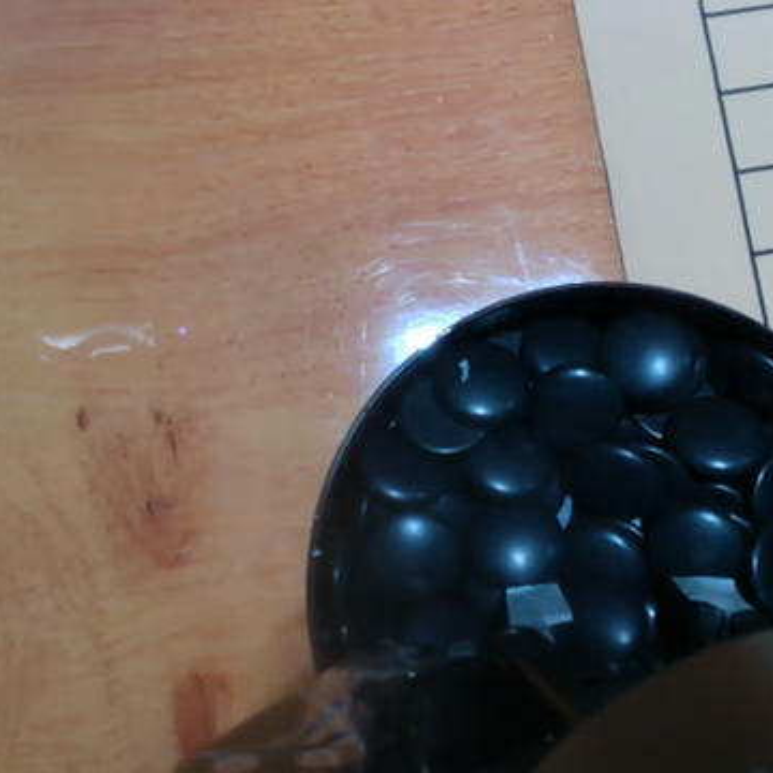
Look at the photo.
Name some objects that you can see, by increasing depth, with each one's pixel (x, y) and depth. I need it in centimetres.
black round lid: [610, 625], 21.5 cm
black round lid: [703, 533], 21.6 cm
black round lid: [391, 467], 21.6 cm
black round lid: [413, 557], 21.6 cm
black round lid: [426, 421], 21.7 cm
black round lid: [479, 383], 21.8 cm
black round lid: [509, 548], 21.8 cm
black round lid: [713, 436], 21.9 cm
black round lid: [658, 361], 21.9 cm
black round lid: [600, 550], 21.9 cm
black round lid: [572, 409], 21.9 cm
black round lid: [507, 467], 21.9 cm
black round lid: [606, 479], 22.0 cm
black round lid: [546, 344], 22.1 cm

